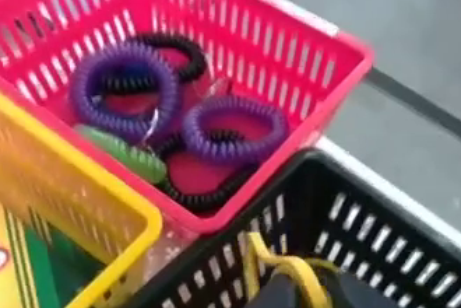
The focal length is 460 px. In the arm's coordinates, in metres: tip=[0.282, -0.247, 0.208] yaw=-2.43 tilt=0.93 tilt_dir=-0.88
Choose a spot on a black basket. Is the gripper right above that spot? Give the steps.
Black basket: pixel (423, 280)
Where the gripper would land: (324, 299)
Error right in the image ≈ 0.045 m
Error up in the image ≈ 0.030 m
Image right, in the arm's axes = (cos(yaw), sin(yaw)) = (cos(-2.43), sin(-2.43)) = (-0.757, -0.653)
Image up, in the arm's axes = (-sin(yaw), cos(yaw)) = (0.653, -0.757)
Move = error right · image right + error up · image up = 0.045 · (-0.757, -0.653) + 0.030 · (0.653, -0.757) = (-0.014, -0.052) m
New position = tip + move = (0.282, -0.247) + (-0.014, -0.052) = (0.268, -0.299) m
Distance to move = √((-0.014)² + (-0.052)²) = 0.054 m
Lined up (within 0.02 m)? 0.054 ≥ 0.02, so no
